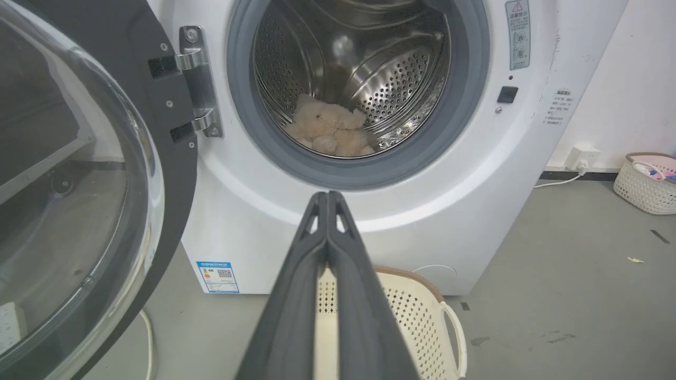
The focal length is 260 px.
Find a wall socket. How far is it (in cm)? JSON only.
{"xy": [583, 152], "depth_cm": 96.2}
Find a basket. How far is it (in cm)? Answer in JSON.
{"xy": [419, 305], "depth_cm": 49.0}
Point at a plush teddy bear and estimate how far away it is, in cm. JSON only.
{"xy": [327, 127], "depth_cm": 57.5}
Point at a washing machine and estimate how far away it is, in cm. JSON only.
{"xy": [177, 75], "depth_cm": 28.2}
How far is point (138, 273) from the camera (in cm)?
21.5
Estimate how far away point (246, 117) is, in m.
0.364
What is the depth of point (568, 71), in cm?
31.1
